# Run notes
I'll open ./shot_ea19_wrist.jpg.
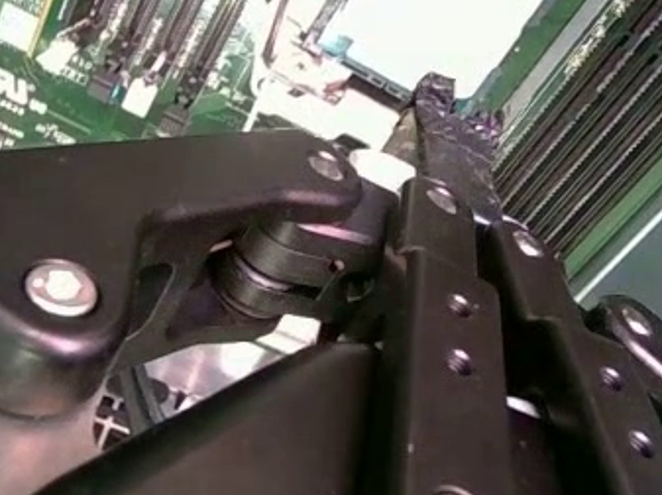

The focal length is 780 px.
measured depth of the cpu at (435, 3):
7.7 inches
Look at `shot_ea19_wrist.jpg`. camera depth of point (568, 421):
3.5 inches
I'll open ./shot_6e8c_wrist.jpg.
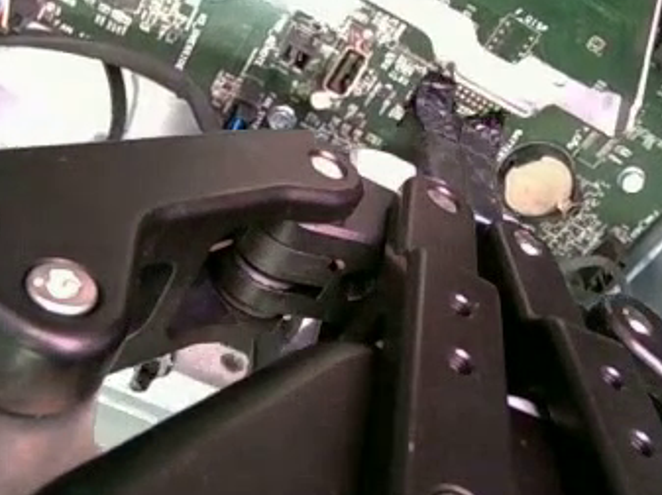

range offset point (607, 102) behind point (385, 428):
5.2 inches
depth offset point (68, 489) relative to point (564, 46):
-5.3 inches
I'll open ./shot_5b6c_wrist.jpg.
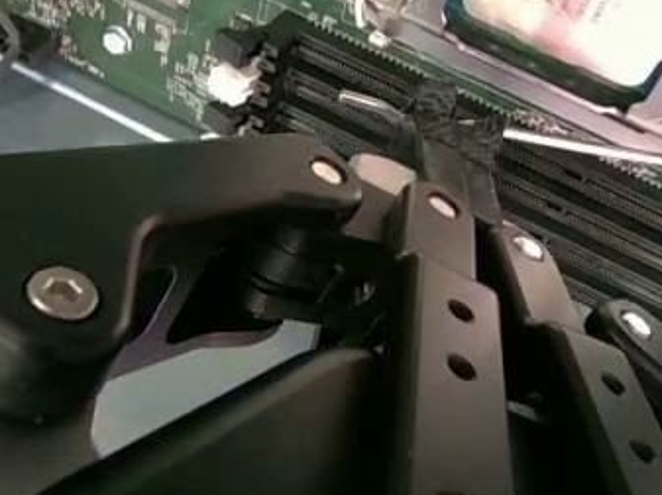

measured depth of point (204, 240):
3.8 inches
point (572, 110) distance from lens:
6.3 inches
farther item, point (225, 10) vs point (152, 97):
point (152, 97)
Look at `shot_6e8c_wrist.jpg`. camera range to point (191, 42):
8.0 inches
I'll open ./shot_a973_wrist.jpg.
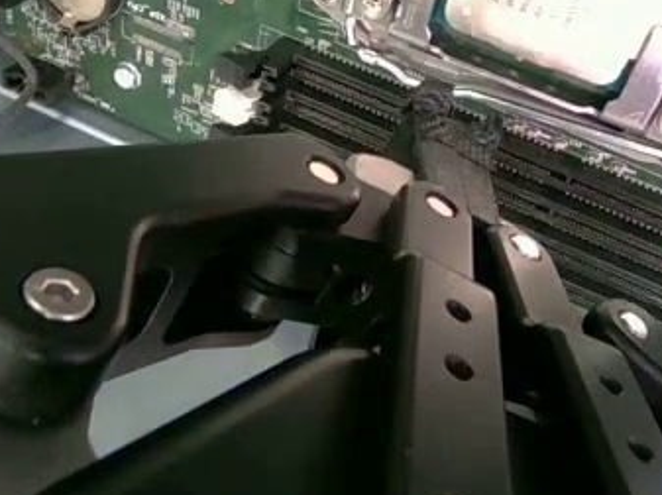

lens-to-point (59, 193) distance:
3.3 inches
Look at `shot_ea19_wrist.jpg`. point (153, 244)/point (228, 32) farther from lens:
point (228, 32)
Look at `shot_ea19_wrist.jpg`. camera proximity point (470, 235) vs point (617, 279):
point (470, 235)
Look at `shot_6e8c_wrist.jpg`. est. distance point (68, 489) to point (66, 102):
7.6 inches
